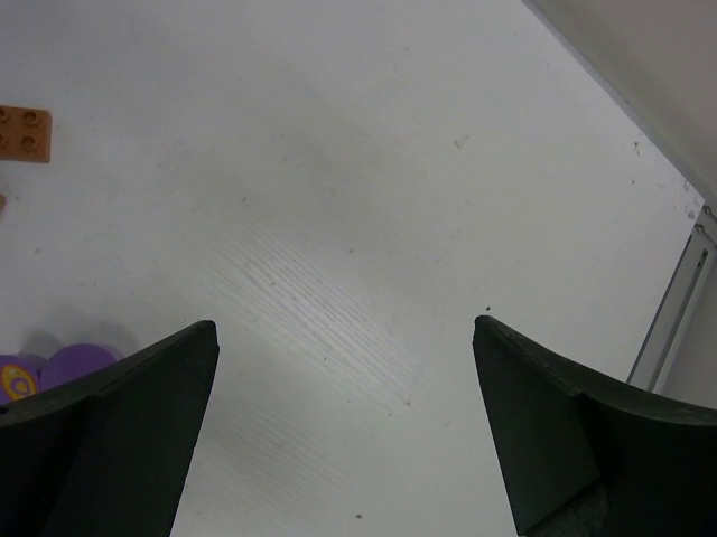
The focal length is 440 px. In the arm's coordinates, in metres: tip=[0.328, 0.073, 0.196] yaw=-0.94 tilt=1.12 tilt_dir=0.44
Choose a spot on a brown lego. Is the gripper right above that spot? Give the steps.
Brown lego: pixel (26, 128)
Spot straight below the gripper: (268, 349)
Offset right in the image ≈ -0.154 m
Offset up in the image ≈ 0.133 m
Image right, in the arm's axes = (cos(yaw), sin(yaw)) = (cos(-0.94), sin(-0.94)) = (0.590, -0.808)
Image up, in the arm's axes = (-sin(yaw), cos(yaw)) = (0.808, 0.590)
Move = offset right × image right + offset up × image up = -0.154 × (0.590, -0.808) + 0.133 × (0.808, 0.590) = (0.017, 0.203) m
New position = tip + move = (0.328, 0.073) + (0.017, 0.203) = (0.345, 0.276) m
Length of the move = √(0.017² + 0.203²) = 0.204 m
Lined up (within 0.02 m)? 0.204 ≥ 0.02, so no
